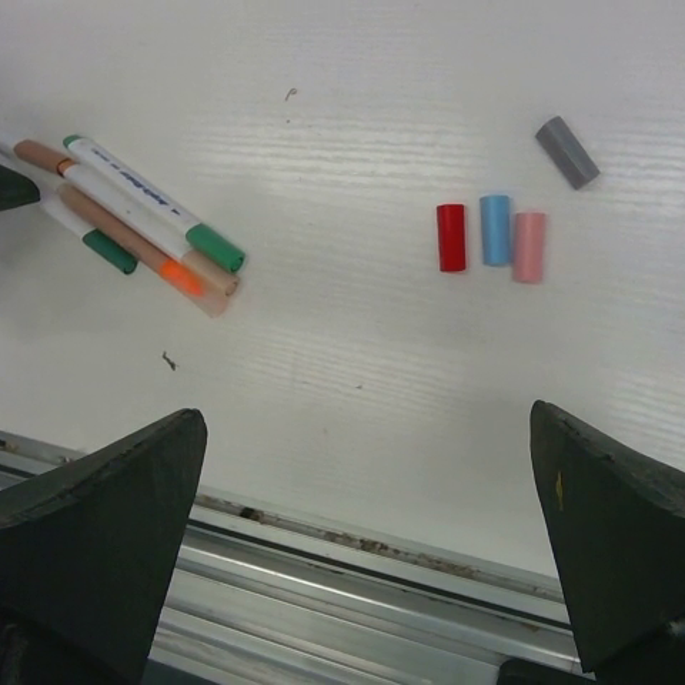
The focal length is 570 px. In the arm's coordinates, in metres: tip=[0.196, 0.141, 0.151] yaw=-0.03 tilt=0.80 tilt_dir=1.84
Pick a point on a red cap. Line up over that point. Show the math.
Red cap: at (450, 214)
Where the gripper would land: (454, 355)
Offset right in the picture ≈ 0.000 m
Offset up in the picture ≈ 0.065 m
Picture right, in the arm's axes = (cos(yaw), sin(yaw)) = (cos(-0.03), sin(-0.03)) = (1.000, -0.030)
Picture up, in the arm's axes = (-sin(yaw), cos(yaw)) = (0.030, 1.000)
Move = offset right × picture right + offset up × picture up = 0.000 × (1.000, -0.030) + 0.065 × (0.030, 1.000) = (0.002, 0.065) m
New position = tip + move = (0.196, 0.141) + (0.002, 0.065) = (0.198, 0.206) m
Length of the move = √(0.002² + 0.065²) = 0.065 m
Already lined up (within 0.02 m)? 0.065 ≥ 0.02, so no
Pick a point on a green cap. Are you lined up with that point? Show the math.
Green cap: at (94, 239)
Where the gripper would land: (454, 355)
Offset right in the picture ≈ -0.199 m
Offset up in the picture ≈ 0.062 m
Picture right, in the arm's axes = (cos(yaw), sin(yaw)) = (cos(-0.03), sin(-0.03)) = (1.000, -0.030)
Picture up, in the arm's axes = (-sin(yaw), cos(yaw)) = (0.030, 1.000)
Move = offset right × picture right + offset up × picture up = -0.199 × (1.000, -0.030) + 0.062 × (0.030, 1.000) = (-0.197, 0.068) m
New position = tip + move = (0.196, 0.141) + (-0.197, 0.068) = (-0.001, 0.209) m
Length of the move = √((-0.197)² + 0.068²) = 0.208 m
Lined up (within 0.02 m)? 0.208 ≥ 0.02, so no
